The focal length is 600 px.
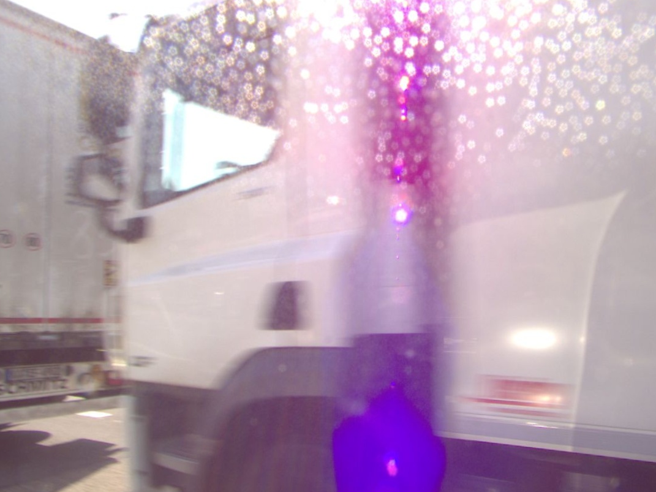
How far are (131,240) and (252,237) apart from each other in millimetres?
688

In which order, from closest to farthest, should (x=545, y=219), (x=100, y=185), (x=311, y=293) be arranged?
(x=545, y=219) → (x=311, y=293) → (x=100, y=185)

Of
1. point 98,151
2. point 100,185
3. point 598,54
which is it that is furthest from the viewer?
point 100,185

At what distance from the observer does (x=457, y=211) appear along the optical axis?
2.02 m

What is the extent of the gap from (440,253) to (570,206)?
0.84m

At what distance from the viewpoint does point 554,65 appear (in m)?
1.49

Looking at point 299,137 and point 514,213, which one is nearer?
point 514,213

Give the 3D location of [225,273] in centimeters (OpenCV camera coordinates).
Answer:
(-41, 11, 247)

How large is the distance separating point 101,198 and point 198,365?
1.01m

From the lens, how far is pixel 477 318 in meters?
1.70

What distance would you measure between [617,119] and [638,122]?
53mm

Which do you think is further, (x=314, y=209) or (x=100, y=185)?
(x=100, y=185)

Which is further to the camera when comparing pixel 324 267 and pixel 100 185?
pixel 100 185

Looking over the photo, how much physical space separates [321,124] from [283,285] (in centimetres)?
60

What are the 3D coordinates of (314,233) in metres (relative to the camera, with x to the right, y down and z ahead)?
(-0.05, -0.04, 2.32)

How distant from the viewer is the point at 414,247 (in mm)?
2221

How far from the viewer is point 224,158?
8.85 ft

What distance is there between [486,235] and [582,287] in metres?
0.31

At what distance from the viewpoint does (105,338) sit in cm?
286

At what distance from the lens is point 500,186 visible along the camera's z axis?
1591 mm

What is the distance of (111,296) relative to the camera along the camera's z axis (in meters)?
2.96

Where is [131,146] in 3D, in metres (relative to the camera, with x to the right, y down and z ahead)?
(-0.92, -0.44, 3.00)

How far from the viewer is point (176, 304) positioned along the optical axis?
8.75ft
